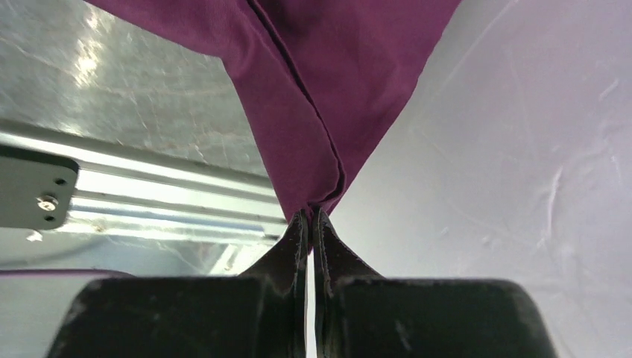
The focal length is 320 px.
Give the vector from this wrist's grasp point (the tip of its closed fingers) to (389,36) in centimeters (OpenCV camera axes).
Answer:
(5.2, -11.3, 6.6)

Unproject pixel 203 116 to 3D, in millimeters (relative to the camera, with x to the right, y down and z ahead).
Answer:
(-85, -49, 247)

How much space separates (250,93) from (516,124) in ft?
0.579

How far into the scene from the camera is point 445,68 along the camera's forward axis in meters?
0.264

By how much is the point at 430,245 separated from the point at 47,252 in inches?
12.80

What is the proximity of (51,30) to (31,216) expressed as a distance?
147mm

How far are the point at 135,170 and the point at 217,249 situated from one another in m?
0.145

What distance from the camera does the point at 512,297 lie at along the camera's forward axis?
0.106ft

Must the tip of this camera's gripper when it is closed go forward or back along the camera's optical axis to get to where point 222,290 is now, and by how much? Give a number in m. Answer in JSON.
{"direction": "back", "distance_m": 0.117}

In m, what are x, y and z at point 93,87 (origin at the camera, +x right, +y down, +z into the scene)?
(-0.141, -0.059, 0.204)

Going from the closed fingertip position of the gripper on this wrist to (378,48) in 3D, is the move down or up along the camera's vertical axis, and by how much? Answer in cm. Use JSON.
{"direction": "up", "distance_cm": 10.4}

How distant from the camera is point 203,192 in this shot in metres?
0.300

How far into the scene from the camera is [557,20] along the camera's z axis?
0.207 metres

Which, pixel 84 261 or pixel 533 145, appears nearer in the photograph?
pixel 533 145

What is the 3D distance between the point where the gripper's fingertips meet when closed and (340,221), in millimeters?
184

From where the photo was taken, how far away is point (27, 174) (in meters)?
0.219

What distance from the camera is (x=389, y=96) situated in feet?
0.732

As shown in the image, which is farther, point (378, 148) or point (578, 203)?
point (378, 148)

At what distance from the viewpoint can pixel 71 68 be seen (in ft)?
0.631

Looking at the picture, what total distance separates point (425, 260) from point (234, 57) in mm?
200

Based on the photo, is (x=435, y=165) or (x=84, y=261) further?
(x=84, y=261)

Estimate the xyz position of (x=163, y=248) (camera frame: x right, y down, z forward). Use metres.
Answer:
(-0.157, 0.071, 0.334)

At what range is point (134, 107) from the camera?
0.732ft

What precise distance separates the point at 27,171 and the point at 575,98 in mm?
357

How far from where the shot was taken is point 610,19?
0.187 m

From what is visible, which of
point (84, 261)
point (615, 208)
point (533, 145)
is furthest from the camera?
point (84, 261)

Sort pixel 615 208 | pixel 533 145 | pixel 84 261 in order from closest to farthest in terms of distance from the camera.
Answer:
pixel 615 208
pixel 533 145
pixel 84 261
